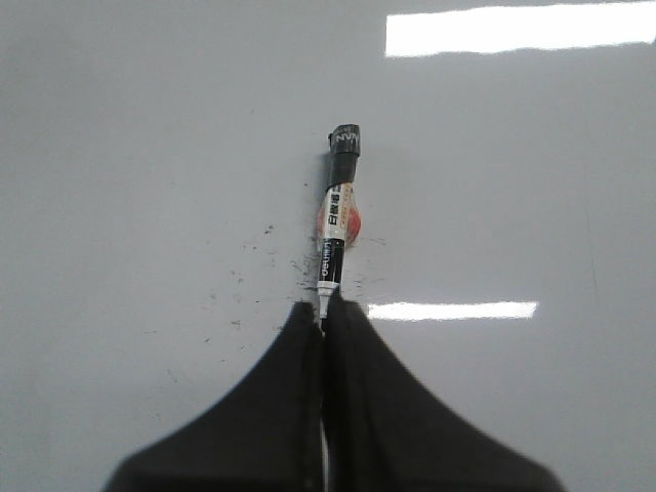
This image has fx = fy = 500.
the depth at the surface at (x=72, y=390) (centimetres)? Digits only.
32.8
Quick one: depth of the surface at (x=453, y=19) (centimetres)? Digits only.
38.2
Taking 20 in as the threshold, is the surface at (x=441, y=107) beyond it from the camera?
no
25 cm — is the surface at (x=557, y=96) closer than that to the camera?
no
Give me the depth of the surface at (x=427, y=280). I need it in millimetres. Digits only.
341
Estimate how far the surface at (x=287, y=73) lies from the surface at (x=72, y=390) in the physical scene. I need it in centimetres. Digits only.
26.2
